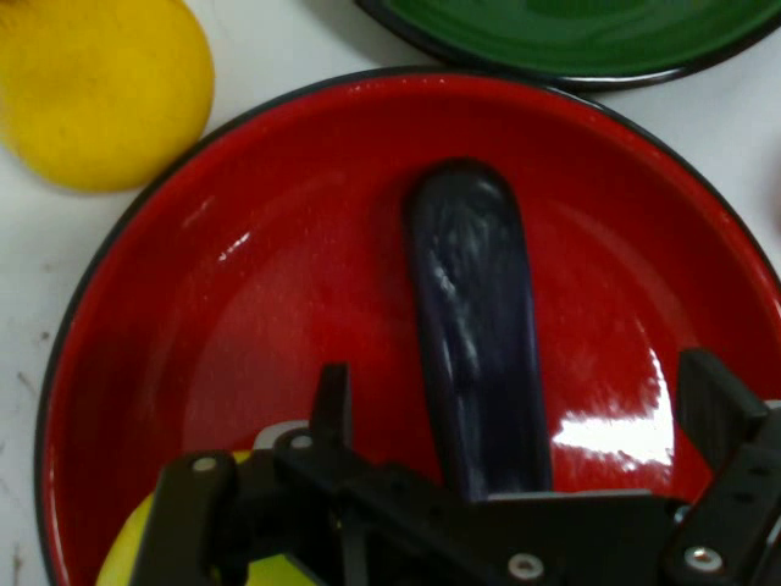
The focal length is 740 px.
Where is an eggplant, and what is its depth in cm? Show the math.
Position in the image: (467, 259)
Endpoints: (419, 337), (533, 321)
Apparent size = sqrt((533 - 419)^2 + (337 - 321)^2) = 115 px
Actual size ≈ 3.5 cm
Depth = focal length * actual size / apparent size = 740 * 3.5 / 115 = 22.5 cm
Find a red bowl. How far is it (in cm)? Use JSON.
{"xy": [250, 271], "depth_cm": 24.9}
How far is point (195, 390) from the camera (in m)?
0.245
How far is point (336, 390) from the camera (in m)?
0.163
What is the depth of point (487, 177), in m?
0.228
